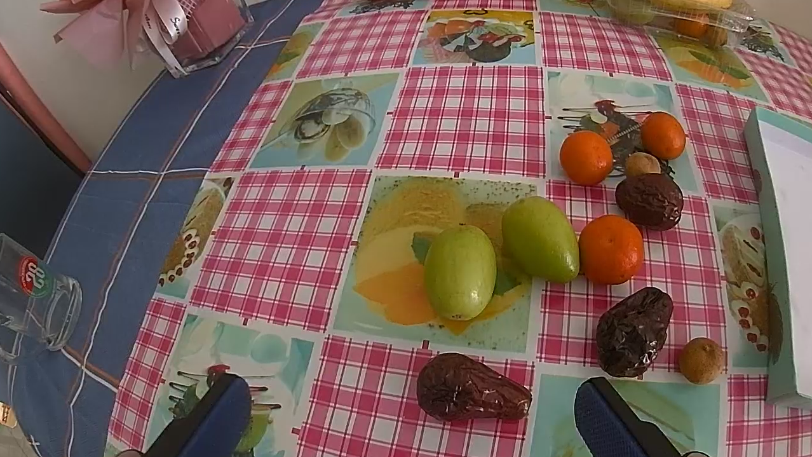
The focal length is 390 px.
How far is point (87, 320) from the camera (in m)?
0.278
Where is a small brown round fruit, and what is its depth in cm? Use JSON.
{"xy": [704, 358], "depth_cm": 15.3}
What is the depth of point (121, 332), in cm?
26.2
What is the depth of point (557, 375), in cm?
18.9
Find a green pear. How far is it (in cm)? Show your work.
Pixel: (538, 238)
Opposite edges: (534, 196), (545, 279)
Apparent size = √((545 - 534)² + (279 - 196)²) = 84 px
Real size ≈ 4.5 cm
Distance = focal length × real size / apparent size = 390 × 4.5 / 84 = 20.9 cm
